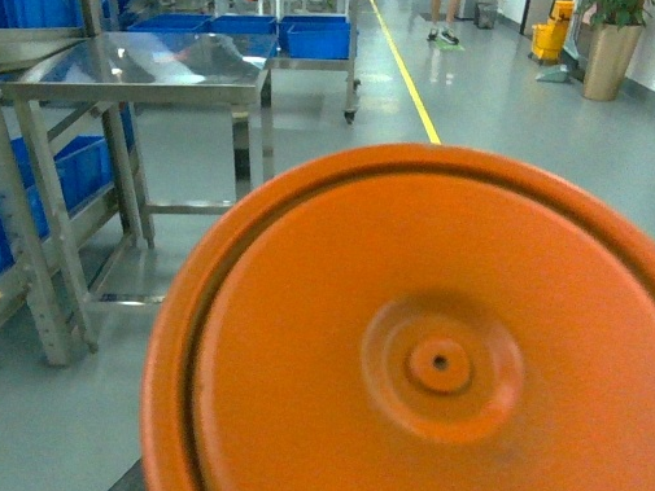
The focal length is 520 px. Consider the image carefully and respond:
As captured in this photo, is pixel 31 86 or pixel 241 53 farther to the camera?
pixel 241 53

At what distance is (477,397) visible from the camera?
9.1 cm

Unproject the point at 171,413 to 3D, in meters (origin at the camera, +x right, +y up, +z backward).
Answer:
(-0.025, -0.027, -0.082)

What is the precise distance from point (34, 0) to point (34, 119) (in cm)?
45.9

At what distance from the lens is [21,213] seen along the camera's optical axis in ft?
3.81

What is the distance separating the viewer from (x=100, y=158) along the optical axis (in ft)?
6.06

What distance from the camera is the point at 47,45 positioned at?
1276 millimetres

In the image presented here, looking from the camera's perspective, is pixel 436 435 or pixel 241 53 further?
pixel 241 53

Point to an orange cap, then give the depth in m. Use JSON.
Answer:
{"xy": [437, 368], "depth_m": 0.092}

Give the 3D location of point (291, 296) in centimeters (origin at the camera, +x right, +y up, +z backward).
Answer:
(-0.7, -0.9, -9.4)

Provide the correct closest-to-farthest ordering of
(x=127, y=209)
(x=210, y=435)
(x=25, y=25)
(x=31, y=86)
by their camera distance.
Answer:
(x=210, y=435), (x=31, y=86), (x=25, y=25), (x=127, y=209)

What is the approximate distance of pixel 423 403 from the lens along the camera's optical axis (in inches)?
3.57

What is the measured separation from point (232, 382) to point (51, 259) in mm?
1513

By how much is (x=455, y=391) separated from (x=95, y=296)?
4.829ft

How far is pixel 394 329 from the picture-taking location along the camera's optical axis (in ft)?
0.32

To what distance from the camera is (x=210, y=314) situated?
90 mm

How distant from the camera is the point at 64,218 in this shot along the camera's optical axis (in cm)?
125.6

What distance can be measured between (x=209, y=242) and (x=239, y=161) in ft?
3.61
